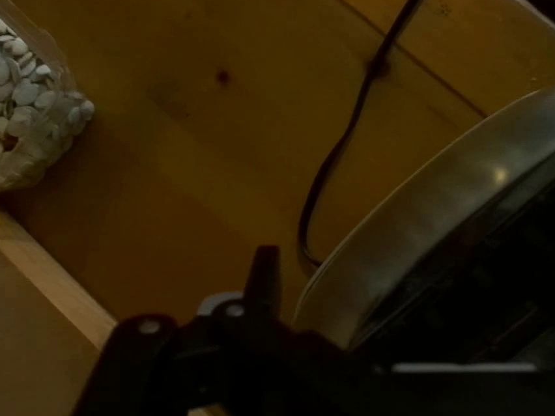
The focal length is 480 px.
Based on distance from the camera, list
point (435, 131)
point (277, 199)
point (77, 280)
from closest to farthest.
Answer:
1. point (435, 131)
2. point (277, 199)
3. point (77, 280)

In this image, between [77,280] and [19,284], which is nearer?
[19,284]

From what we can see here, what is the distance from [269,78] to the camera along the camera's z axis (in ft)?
1.230

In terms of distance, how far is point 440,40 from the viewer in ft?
1.128

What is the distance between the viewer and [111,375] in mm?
96

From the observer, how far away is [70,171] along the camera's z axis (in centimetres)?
41.6

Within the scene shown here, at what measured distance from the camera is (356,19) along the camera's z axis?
1.176ft

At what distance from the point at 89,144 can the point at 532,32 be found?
1.170 ft

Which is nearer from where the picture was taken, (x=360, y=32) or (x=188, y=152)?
(x=360, y=32)

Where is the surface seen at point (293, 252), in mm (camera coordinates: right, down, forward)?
(13, 34, 369)

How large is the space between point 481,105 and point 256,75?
172 millimetres

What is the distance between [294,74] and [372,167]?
0.095 meters

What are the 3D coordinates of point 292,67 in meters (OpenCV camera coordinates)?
(0.012, -0.109, 0.370)

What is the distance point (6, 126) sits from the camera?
386 mm

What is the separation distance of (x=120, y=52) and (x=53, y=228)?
0.515 feet

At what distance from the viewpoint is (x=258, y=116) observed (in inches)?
14.84

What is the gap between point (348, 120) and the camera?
360 mm

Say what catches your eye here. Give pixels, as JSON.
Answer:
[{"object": "toaster", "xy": [435, 211]}]
